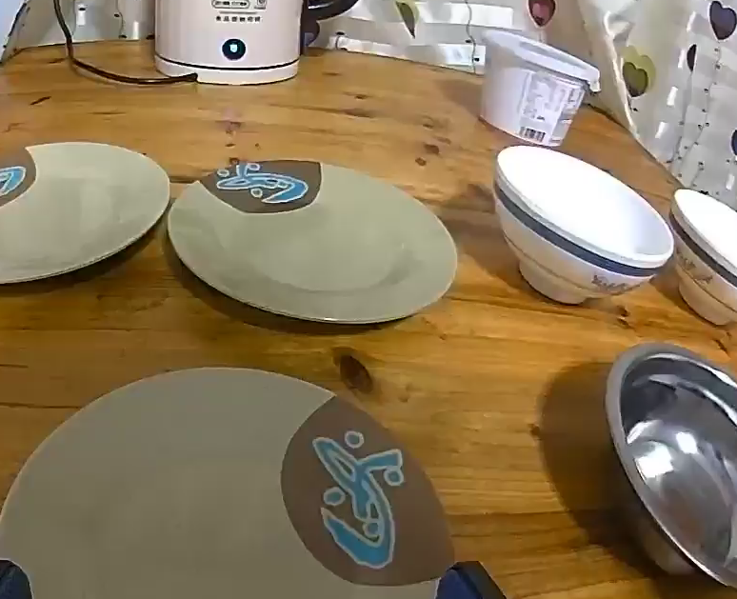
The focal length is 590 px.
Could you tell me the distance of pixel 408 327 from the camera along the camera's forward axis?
28.6 centimetres

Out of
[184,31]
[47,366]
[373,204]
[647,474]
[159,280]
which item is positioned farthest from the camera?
[184,31]

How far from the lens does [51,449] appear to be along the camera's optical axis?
0.573ft

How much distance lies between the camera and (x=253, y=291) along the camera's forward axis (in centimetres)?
25.5

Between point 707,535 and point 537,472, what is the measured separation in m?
0.096

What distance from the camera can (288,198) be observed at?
337 mm

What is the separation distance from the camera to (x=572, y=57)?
0.541m

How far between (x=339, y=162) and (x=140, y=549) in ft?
1.025

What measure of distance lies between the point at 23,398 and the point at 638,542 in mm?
259

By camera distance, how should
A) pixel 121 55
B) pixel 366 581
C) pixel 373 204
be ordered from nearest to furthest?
pixel 366 581, pixel 373 204, pixel 121 55

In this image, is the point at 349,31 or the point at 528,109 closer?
the point at 528,109

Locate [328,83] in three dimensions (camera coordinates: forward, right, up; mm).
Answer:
(562, -30, 218)

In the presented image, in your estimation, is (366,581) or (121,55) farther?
(121,55)

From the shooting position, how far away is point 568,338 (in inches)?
12.28

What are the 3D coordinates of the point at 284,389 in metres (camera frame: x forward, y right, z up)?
(0.221, -0.032, -0.035)

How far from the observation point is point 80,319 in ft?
0.799

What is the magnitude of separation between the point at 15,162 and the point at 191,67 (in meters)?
0.235

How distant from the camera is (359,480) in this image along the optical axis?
201 mm

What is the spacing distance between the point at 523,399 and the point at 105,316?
0.197 meters

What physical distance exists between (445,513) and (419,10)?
685 mm

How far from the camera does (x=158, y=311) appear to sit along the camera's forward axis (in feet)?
0.846

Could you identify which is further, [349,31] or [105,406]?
[349,31]

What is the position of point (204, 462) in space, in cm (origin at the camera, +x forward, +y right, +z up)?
(19.6, -5.8, -5.8)
